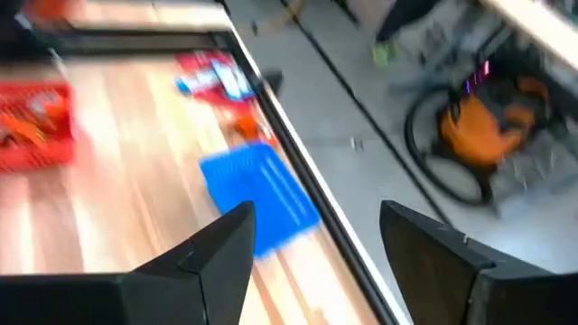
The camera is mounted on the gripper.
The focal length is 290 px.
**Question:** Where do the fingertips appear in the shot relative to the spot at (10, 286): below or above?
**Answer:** above

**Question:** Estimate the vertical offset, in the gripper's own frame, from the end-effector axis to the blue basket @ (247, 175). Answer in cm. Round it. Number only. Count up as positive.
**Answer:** -13

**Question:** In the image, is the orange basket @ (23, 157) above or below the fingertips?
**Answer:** above

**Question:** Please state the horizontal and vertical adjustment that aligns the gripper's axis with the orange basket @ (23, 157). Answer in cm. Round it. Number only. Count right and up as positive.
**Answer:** -34, -6

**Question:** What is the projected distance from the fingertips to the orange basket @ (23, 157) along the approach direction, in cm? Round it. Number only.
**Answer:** 23

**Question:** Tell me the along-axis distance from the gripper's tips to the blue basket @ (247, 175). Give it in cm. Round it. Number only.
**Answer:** 34

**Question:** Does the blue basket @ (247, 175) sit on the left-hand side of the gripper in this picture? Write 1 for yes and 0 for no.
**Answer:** 1

